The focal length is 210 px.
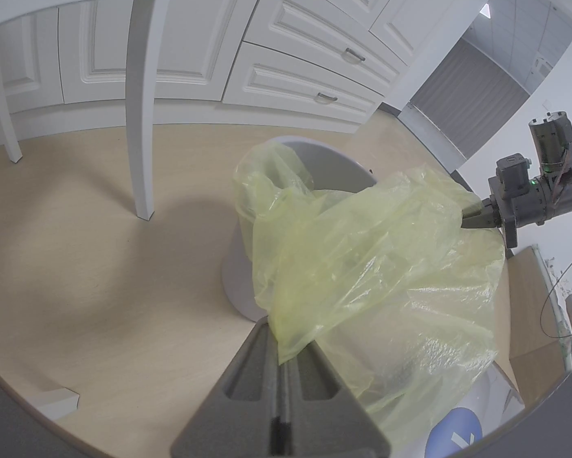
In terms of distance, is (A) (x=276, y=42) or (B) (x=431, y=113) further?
(B) (x=431, y=113)

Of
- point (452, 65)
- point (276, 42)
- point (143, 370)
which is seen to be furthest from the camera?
point (452, 65)

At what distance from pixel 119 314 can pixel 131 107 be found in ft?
0.945

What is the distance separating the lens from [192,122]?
21.02 inches

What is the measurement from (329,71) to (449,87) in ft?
20.836

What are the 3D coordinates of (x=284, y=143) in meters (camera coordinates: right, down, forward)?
(-0.002, -0.099, 0.233)

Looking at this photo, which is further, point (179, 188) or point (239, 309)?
point (179, 188)

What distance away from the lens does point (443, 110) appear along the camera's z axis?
14.525ft

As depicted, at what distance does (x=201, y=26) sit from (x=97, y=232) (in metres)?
0.465

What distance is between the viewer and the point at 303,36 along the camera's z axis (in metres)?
0.434

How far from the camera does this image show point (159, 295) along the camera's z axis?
0.987 ft

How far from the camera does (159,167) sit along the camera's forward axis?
41.8 cm

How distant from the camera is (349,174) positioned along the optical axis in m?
0.313

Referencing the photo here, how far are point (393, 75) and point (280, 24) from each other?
64.2cm

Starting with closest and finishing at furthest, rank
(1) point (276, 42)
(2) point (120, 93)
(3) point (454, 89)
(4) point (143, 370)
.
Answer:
(4) point (143, 370) < (2) point (120, 93) < (1) point (276, 42) < (3) point (454, 89)

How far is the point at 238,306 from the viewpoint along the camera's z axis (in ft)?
1.093

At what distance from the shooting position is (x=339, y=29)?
44.8 cm

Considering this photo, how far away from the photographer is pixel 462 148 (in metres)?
4.502

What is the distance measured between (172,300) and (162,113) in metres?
0.465

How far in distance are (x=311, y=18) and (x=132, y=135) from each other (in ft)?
1.751

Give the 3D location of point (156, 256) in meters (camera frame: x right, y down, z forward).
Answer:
(-0.223, 0.051, 0.328)

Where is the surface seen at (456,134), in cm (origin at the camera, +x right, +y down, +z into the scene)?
(470.6, -248.0, 448.9)

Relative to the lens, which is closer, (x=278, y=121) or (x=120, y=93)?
(x=120, y=93)
